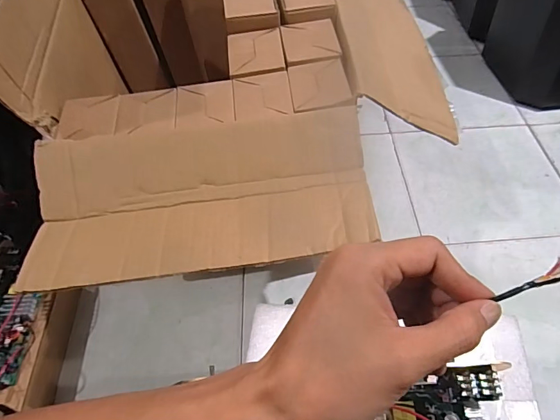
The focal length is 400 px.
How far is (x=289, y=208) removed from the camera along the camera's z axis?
47.3 centimetres

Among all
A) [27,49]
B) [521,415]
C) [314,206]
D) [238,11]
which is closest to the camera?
[521,415]

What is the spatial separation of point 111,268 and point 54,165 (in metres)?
0.158

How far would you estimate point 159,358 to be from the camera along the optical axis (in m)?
0.765

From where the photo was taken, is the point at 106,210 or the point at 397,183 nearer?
the point at 106,210

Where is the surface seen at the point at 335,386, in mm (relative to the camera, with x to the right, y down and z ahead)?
(24, 75, 163)

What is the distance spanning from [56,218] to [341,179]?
0.340 m

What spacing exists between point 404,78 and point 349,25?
112 mm

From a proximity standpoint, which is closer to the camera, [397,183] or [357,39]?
[357,39]

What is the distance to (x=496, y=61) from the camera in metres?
1.196

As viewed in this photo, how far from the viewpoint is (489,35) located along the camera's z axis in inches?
47.75

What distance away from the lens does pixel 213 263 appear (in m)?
0.433

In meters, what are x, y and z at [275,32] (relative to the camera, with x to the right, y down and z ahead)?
(-0.002, -0.257, 0.611)

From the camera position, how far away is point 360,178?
48.7cm

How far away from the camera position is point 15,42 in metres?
0.536

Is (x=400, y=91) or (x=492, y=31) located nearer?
(x=400, y=91)

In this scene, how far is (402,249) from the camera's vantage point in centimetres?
18.0

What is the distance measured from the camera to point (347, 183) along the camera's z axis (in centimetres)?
48.8

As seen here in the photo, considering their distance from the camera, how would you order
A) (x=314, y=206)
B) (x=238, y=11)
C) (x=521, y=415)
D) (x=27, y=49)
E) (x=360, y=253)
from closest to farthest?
1. (x=360, y=253)
2. (x=521, y=415)
3. (x=314, y=206)
4. (x=27, y=49)
5. (x=238, y=11)

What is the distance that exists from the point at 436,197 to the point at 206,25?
2.011 feet

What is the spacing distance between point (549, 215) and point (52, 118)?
964mm

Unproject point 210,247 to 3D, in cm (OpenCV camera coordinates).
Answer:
(-7.4, 4.3, 44.8)
